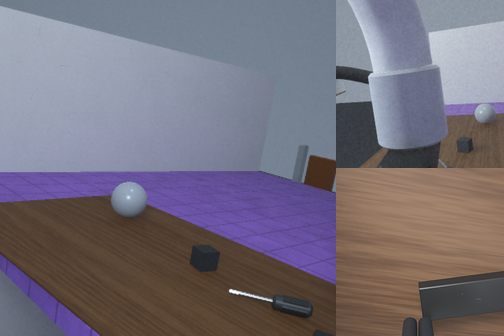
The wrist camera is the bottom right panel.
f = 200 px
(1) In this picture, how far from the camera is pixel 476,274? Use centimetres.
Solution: ~17 centimetres
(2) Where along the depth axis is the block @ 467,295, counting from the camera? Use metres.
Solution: ~0.15 metres
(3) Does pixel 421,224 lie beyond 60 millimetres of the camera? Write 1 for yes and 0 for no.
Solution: 1
